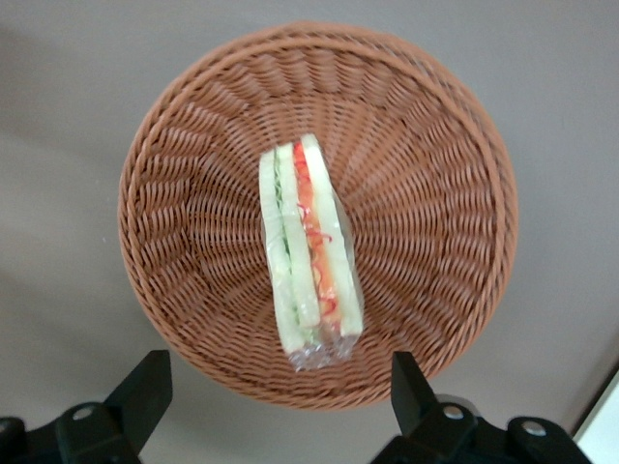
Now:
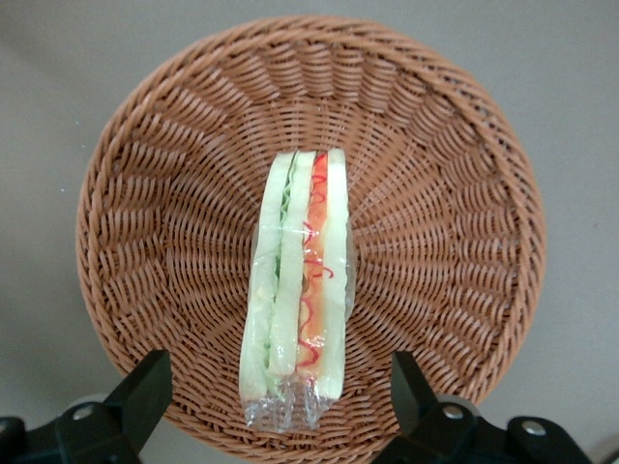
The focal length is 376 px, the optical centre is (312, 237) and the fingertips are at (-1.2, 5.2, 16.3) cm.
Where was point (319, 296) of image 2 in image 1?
[324, 258]
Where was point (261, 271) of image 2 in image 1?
[274, 253]
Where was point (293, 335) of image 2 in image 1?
[311, 294]
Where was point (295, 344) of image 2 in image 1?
[315, 300]
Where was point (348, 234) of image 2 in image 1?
[336, 204]
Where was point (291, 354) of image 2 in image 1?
[313, 308]
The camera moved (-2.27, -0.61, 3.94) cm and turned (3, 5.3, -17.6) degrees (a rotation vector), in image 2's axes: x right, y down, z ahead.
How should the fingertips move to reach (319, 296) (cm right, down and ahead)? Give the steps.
Same point in image 1: (324, 258)
Lens distortion: small
Without the rotation = (324, 258) rotated by (-3, -5.3, 17.6) degrees = (280, 275)
Parallax in x = 280 − 319 = -39 px
Pixels from centre = 280 − 312 = -32 px
Depth = (focal length × move right − pixels from centre × move ahead) ÷ parallax = (376 × (-2.27) − (-32) × 3.94) ÷ (-39) = (-853.52 − (-126.08)) ÷ (-39) = -727.44 ÷ (-39) = 18.7 cm
Right of the camera = (x − centre x) × depth ÷ focal length = (319 − 312) × 18.7 ÷ 376 = 0.3 cm
Down from the camera = (y − centre y) × depth ÷ focal length = (296 − 237) × 18.7 ÷ 376 = 2.9 cm
Offset = (right, down, depth) − fingertips = (0.3, 2.9, 18.7) − (-1.2, 5.2, 16.3) = (1.5, -2.3, 2.4) cm
Would the fingertips close on that exact spot? no
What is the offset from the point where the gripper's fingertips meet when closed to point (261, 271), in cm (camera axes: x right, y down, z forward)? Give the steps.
Same point in image 1: (274, 253)
Lens distortion: small
Without the rotation = (274, 253) rotated by (-3, -5.3, 17.6) degrees = (233, 255)
Parallax in x = 233 − 261 = -28 px
Pixels from centre = 233 − 312 = -79 px
Depth = (focal length × move right − pixels from centre × move ahead) ÷ parallax = (376 × (-2.27) − (-79) × 3.94) ÷ (-28) = (-853.52 − (-311.26)) ÷ (-28) = -542.26 ÷ (-28) = 19.4 cm
Right of the camera = (x − centre x) × depth ÷ focal length = (261 − 312) × 19.4 ÷ 376 = -2.6 cm
Down from the camera = (y − centre y) × depth ÷ focal length = (271 − 237) × 19.4 ÷ 376 = 1.8 cm
Offset = (right, down, depth) − fingertips = (-2.6, 1.8, 19.4) − (-1.2, 5.2, 16.3) = (-1.4, -3.4, 3.1) cm
Would the fingertips close on that exact spot? no
